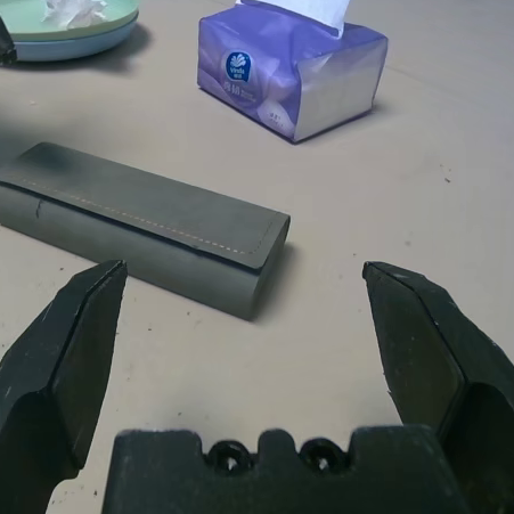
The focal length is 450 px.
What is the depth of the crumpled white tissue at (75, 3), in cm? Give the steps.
Real size: about 4.9 cm
Edges: (46, 7), (102, 1)
Size in the image = sqrt((102 - 46)^2 + (7 - 1)^2) = 56 px
Distance = focal length * real size / size in the image = 450 * 4.9 / 56 = 39.4 cm
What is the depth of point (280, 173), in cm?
29.9
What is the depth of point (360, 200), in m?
0.282
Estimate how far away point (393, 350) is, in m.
0.104
